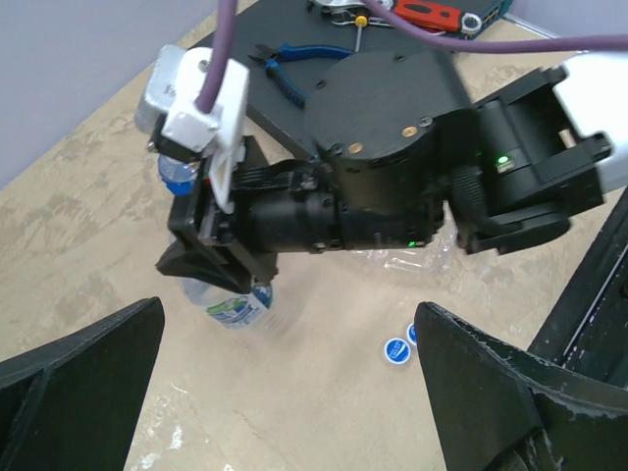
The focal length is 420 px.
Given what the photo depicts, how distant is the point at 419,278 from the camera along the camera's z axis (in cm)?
52.3

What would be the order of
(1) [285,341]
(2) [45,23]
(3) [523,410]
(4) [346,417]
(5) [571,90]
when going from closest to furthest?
1. (3) [523,410]
2. (5) [571,90]
3. (4) [346,417]
4. (1) [285,341]
5. (2) [45,23]

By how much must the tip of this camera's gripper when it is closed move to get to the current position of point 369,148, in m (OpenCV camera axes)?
(0.031, -0.060, 0.022)

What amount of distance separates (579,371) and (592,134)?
36.5cm

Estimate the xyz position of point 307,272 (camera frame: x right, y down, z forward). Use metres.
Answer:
(-0.008, 0.046, 0.534)

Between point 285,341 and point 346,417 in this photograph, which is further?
point 285,341

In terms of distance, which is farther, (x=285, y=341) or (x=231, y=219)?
(x=285, y=341)

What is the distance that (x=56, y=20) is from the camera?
21.92 inches

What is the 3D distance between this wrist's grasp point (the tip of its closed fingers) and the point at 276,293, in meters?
0.382

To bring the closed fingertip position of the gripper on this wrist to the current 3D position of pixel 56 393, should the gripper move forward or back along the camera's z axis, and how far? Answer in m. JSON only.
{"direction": "back", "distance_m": 0.064}

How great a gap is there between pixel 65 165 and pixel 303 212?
0.539m

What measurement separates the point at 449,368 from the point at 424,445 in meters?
0.393

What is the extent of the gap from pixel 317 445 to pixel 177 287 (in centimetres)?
25.5

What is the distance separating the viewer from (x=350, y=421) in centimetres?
46.0

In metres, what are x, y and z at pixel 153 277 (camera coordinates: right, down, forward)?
(-0.208, 0.054, 0.545)

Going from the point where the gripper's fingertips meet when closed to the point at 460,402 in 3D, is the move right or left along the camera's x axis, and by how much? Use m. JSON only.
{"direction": "right", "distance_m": 0.045}

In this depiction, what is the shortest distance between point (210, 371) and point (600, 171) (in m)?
0.430

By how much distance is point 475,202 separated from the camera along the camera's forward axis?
0.705ft

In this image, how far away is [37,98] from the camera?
593 millimetres

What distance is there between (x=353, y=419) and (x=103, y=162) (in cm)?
50.2

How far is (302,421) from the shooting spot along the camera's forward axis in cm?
46.3

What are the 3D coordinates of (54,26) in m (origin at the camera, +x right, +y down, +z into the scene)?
(-0.349, -0.280, 0.559)

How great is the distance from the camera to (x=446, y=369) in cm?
11.3

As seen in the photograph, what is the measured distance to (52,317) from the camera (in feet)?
1.740

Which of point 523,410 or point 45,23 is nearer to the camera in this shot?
point 523,410

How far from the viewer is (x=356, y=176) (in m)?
0.182

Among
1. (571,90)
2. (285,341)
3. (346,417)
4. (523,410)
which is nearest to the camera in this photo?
(523,410)
